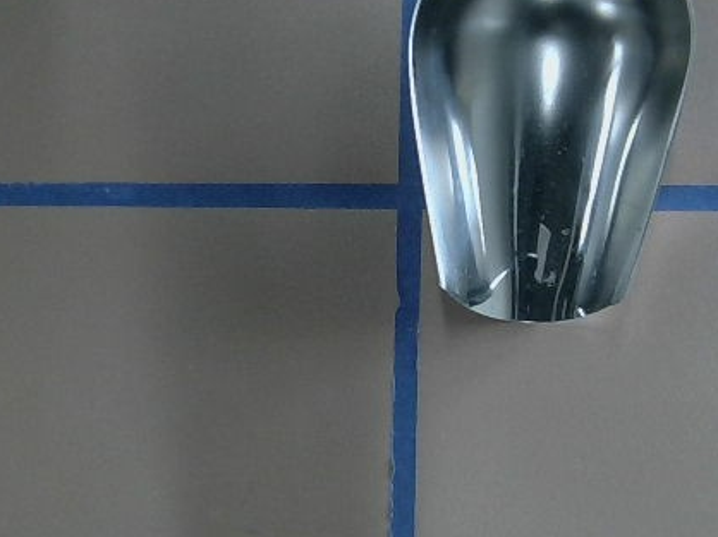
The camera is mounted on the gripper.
**Question:** Which of the two, the metal scoop @ (545, 117) or point (310, 218), is further from the camera? Tell me briefly.
**Answer:** Point (310, 218), it's more distant.

**Question:** Which of the two, point (517, 45) or point (241, 470), is further from the camera? Tell me briefly.
**Answer:** Point (241, 470), it's more distant.

**Question:** Depth of point (486, 306) from the viewer? In cm, please. Tell me briefly.
**Answer:** Maybe 30.4 centimeters.

**Question:** Distance of point (541, 386) from the lens? In cm, please. Tell me briefly.
**Answer:** Estimated at 31.2 centimeters.

**Question:** Point (285, 122): more than 20 centimeters from the lens or not? Answer yes or no.
**Answer:** Yes

